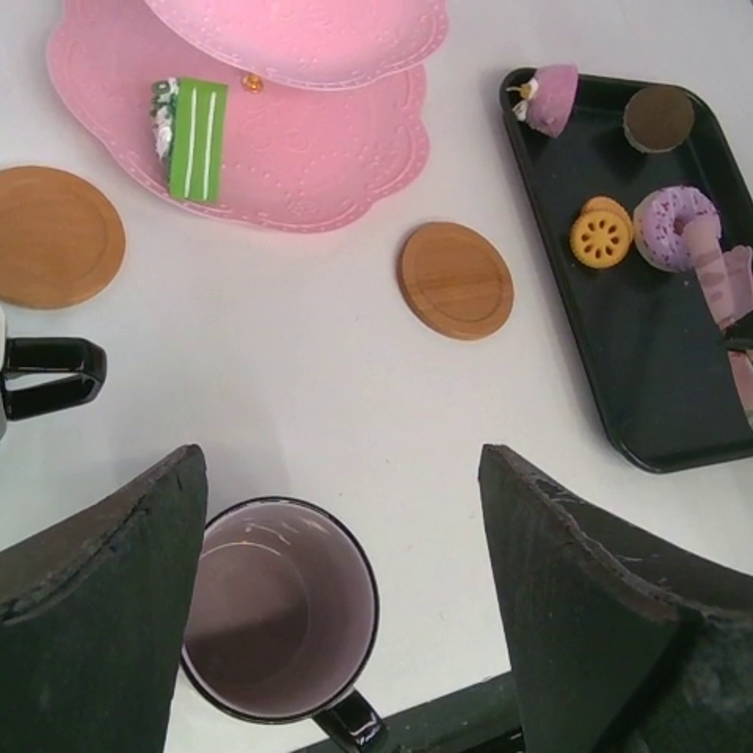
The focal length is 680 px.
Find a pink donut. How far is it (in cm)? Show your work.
Location: (676, 204)
Endpoints: (650, 262), (691, 186)
Apparent span = √((691 - 650)² + (262 - 186)²) = 86 px
Actual span ≈ 6.9 cm
Distance from the camera = focal length × actual span / apparent span = 680 × 6.9 / 86 = 54.6 cm
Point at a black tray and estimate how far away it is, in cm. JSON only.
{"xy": [643, 328], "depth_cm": 52.5}
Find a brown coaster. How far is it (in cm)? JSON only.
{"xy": [35, 226], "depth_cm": 37.9}
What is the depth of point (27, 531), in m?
0.331
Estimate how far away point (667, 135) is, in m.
0.575
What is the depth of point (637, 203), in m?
0.574
